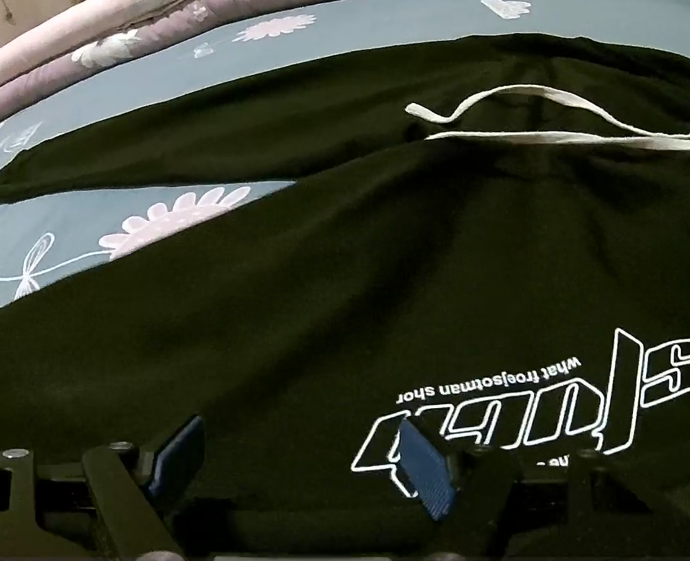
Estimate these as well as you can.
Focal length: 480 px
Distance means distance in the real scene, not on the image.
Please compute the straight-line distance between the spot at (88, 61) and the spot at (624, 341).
Around 118.8 cm, point to point.
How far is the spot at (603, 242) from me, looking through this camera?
It's about 21.4 cm away.
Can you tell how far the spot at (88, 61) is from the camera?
I'd say 94.2 cm.
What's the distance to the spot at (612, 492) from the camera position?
It's about 7.6 cm away.
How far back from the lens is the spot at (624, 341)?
Estimated at 17.3 cm.
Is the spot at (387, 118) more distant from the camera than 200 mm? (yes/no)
Yes.
